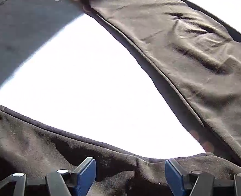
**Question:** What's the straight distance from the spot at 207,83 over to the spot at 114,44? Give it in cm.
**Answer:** Somewhere around 18 centimeters.

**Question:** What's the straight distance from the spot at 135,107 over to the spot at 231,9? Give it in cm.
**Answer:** Somewhere around 39 centimeters.

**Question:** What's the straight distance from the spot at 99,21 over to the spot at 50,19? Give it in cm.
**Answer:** Somewhere around 13 centimeters.

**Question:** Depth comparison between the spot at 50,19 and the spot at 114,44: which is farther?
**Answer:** The spot at 50,19 is the farther one.

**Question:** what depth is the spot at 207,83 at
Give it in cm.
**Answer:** About 32 centimeters from the camera.

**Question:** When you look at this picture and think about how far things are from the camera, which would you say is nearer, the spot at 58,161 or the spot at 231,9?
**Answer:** Pretty sure it's the spot at 58,161.

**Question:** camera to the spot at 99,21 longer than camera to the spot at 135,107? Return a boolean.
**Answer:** true

